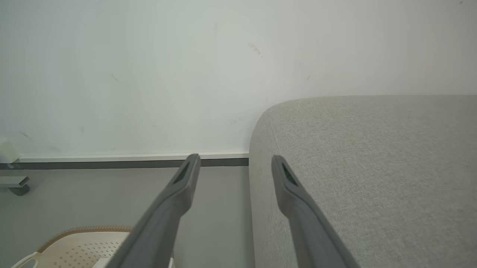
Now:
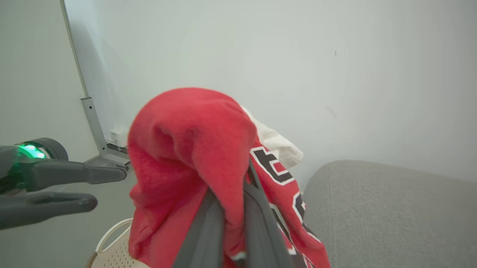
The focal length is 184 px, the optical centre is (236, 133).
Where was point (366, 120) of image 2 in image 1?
[295, 54]
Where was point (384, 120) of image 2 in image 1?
[312, 52]
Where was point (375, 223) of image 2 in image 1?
[331, 158]
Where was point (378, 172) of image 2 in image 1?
[318, 104]
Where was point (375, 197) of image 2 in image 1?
[322, 130]
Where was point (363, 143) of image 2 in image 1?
[297, 82]
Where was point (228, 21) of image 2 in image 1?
out of view
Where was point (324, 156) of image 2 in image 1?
[261, 106]
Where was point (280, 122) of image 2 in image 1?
[206, 77]
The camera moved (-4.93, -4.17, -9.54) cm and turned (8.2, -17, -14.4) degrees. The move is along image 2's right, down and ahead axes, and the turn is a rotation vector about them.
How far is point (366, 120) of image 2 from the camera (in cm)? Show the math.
Match in image 1: (295, 54)
Lens distortion: small
Without the rotation = (295, 54) rotated by (-8.2, 17, 14.4) degrees = (376, 99)
Parallax in y = 99 - 120 = -21 px
Pixels from centre = 99 - 133 = -34 px
Depth = (focal length × move down - pixels from centre × move ahead) / parallax = (184 × (-4.17) - (-34) × (-9.54)) / (-21) = (-767.28 - 324.36) / (-21) = -1091.64 / (-21) = 52.0 cm
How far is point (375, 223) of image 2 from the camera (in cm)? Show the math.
Match in image 1: (331, 158)
Lens distortion: too large to triangulate
Estimated depth ≈ 28.3 cm
